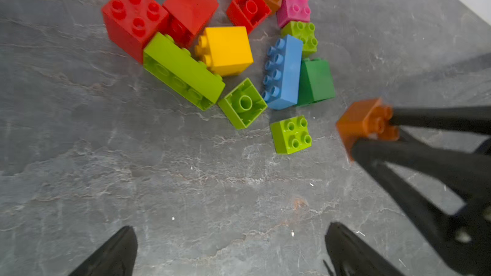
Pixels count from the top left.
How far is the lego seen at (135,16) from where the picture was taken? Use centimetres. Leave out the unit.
14

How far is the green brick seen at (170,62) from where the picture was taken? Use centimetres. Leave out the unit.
16

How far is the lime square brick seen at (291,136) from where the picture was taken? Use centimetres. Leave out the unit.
21

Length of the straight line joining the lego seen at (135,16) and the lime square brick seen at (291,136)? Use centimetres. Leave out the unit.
16

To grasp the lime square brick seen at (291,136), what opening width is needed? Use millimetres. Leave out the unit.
36

